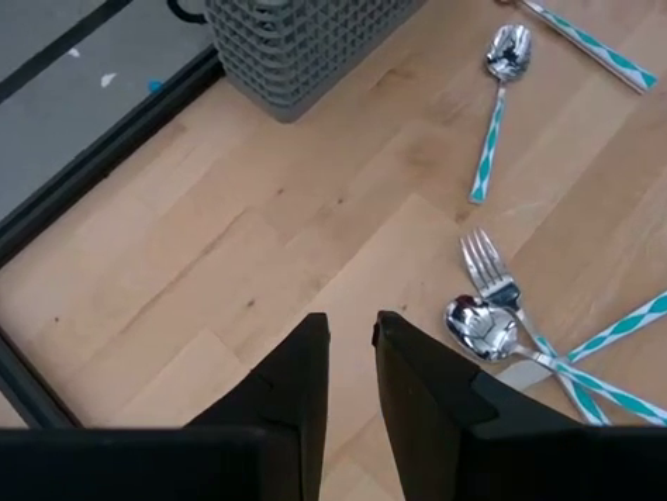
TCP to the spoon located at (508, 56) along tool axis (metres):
0.346
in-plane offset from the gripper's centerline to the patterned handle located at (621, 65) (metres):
right: 0.267 / up: 0.080
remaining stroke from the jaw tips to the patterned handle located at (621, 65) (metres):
0.347
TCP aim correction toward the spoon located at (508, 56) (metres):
right: 0.163 / up: 0.087
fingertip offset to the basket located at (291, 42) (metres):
left: 0.026 / up: 0.089 / forward: 0.260
